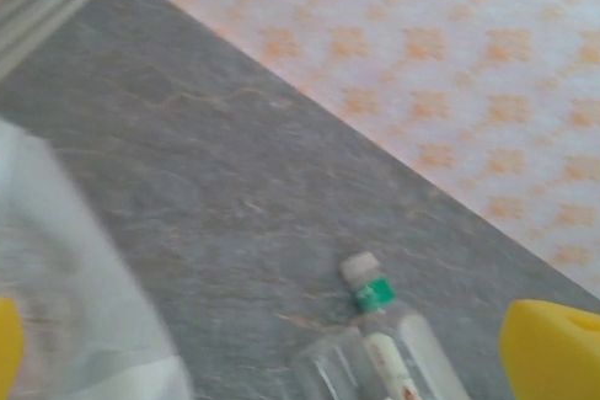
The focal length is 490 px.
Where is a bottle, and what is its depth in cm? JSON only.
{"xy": [413, 367], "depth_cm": 46.9}
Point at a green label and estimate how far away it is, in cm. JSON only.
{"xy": [373, 294], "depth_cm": 51.1}
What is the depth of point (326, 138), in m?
0.666
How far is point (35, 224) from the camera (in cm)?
14.7
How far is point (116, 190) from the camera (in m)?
0.472
